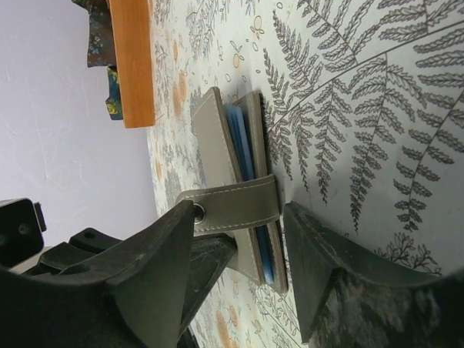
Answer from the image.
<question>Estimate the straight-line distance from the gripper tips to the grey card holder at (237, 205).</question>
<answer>~0.4 cm</answer>
